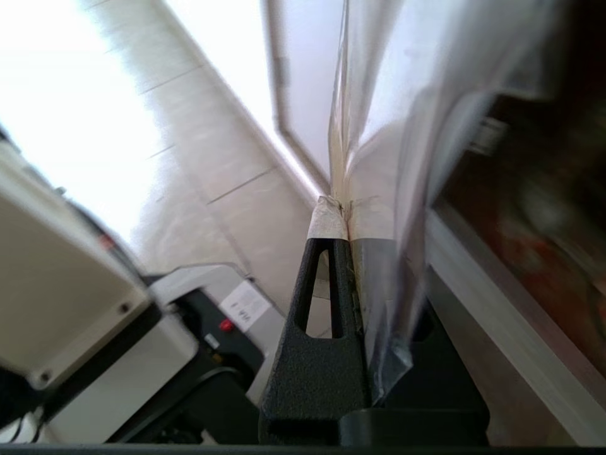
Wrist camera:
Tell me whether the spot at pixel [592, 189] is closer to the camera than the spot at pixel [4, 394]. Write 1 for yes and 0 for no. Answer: 1
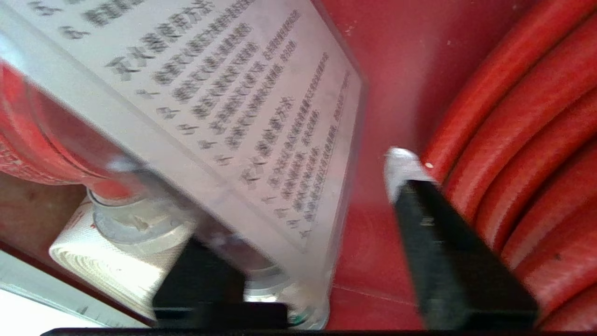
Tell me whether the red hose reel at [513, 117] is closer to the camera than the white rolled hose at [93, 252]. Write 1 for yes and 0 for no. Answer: 1
